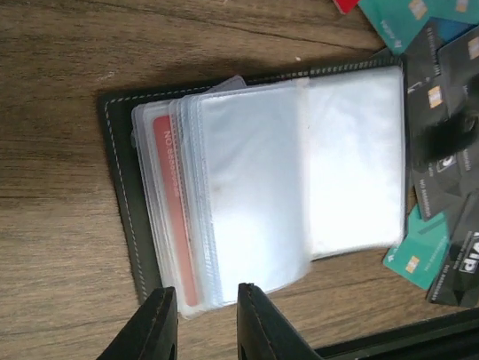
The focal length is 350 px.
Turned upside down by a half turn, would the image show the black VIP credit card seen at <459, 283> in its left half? yes
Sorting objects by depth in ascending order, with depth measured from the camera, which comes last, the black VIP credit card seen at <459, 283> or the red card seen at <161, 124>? the black VIP credit card
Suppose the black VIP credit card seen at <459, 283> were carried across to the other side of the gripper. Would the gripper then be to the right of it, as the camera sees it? yes
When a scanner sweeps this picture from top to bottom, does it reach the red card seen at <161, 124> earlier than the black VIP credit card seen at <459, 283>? yes
